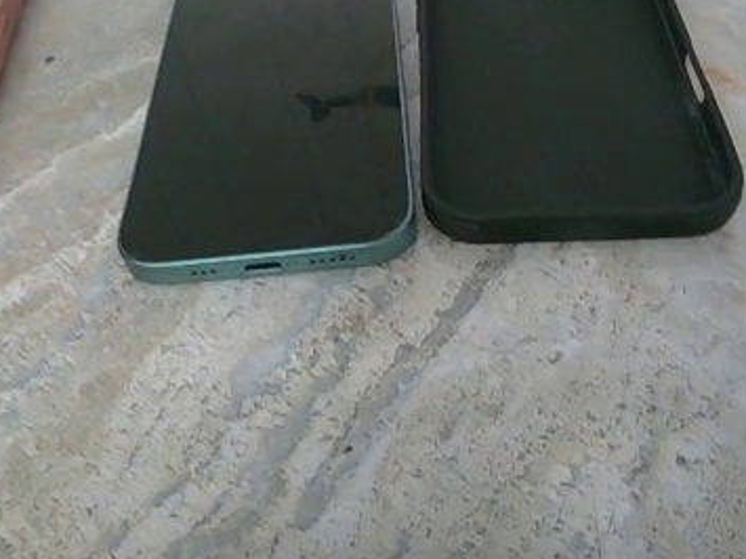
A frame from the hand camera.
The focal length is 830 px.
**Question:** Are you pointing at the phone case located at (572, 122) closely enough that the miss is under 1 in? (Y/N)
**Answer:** N.

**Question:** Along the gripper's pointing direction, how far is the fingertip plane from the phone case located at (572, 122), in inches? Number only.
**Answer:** 5.0

